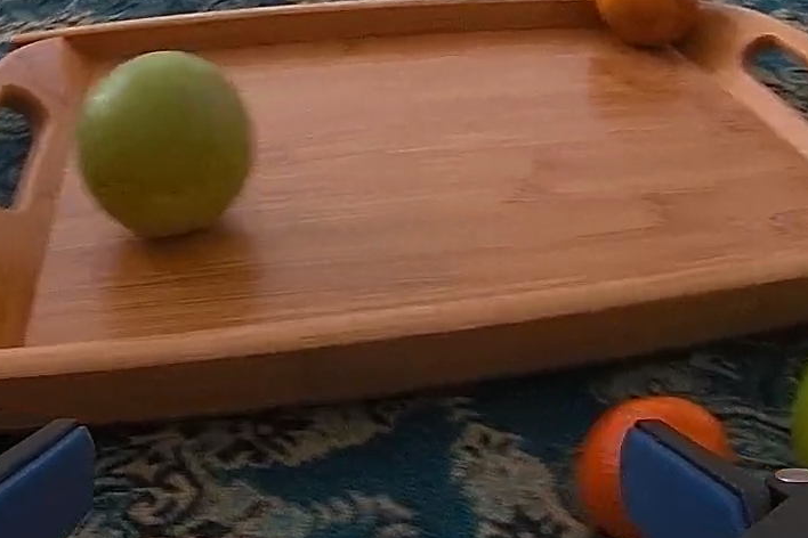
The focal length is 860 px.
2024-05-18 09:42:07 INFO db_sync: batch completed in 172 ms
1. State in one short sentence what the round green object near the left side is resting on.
The round green object is on the tray.
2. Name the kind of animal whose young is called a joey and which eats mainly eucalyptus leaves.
The koala
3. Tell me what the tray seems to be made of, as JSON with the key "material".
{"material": "wood"}
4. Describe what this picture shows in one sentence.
A wooden tray with a round green fruit and an orange one on it sits on a patterned blue and beige carpet, with another orange fruit and part of something green in front of it and blue-padded gripper fingers at the bottom edge.
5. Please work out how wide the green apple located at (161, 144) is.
From the image, the width of the green apple located at (161, 144) is estimated at 56 millimetres.
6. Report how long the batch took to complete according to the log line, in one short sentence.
The batch took 172 ms to complete.
